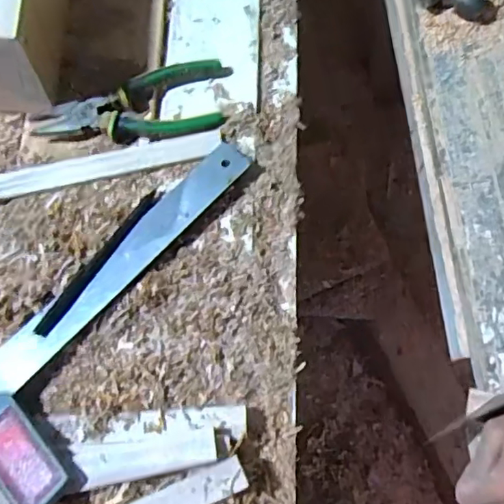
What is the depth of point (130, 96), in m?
0.487
